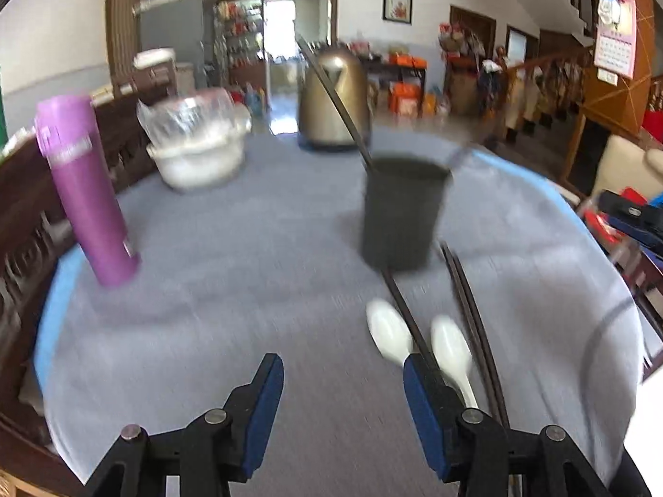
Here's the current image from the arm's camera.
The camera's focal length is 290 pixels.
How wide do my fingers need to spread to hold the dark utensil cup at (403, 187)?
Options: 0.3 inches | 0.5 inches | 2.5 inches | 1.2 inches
2.5 inches
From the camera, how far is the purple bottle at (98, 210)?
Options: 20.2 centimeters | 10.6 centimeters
20.2 centimeters
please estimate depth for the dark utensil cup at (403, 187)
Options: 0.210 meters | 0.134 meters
0.210 meters
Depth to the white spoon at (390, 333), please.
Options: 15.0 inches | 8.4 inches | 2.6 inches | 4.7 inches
8.4 inches
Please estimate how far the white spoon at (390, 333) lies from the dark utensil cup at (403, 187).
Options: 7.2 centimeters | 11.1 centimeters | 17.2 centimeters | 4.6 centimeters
11.1 centimeters
